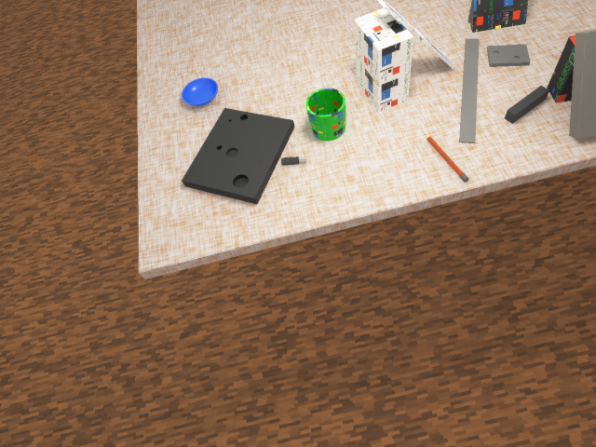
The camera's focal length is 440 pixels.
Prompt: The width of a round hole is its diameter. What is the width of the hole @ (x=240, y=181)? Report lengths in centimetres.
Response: 3.0

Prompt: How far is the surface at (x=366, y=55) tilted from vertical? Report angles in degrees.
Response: 0

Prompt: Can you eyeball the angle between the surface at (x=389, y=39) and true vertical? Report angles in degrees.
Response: 89

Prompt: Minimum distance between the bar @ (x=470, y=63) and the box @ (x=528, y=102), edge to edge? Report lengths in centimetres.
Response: 4.9

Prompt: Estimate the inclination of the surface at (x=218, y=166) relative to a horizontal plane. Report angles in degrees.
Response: 0

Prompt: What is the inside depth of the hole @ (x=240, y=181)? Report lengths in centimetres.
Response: 1.0

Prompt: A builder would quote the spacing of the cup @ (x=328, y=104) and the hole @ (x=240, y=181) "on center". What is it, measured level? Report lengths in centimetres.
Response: 20.8

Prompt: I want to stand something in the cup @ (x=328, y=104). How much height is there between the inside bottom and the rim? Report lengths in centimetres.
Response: 6.6

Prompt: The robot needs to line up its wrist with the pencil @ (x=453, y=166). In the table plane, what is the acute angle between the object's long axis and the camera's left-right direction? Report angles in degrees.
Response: 65

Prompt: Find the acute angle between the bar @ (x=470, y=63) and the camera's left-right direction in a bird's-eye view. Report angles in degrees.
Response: 77

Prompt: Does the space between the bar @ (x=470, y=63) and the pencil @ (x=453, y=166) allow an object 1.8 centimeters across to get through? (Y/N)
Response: Y

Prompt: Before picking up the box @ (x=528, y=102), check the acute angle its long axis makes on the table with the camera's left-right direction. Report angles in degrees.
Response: 36

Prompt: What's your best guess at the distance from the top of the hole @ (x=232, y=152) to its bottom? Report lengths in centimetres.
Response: 0.6

